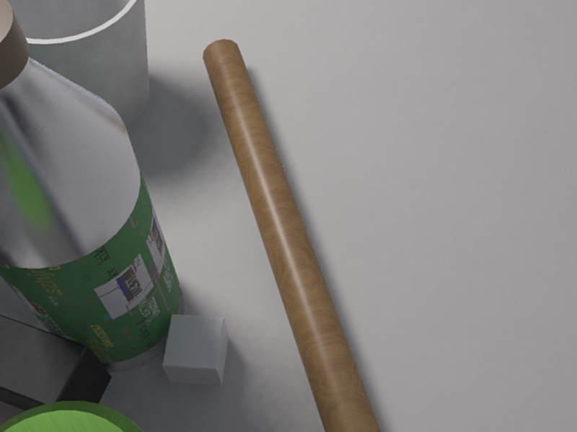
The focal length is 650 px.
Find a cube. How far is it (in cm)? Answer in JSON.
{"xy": [195, 350], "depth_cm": 30.9}
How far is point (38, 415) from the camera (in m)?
0.199
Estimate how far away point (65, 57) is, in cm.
33.6
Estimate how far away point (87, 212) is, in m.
0.215
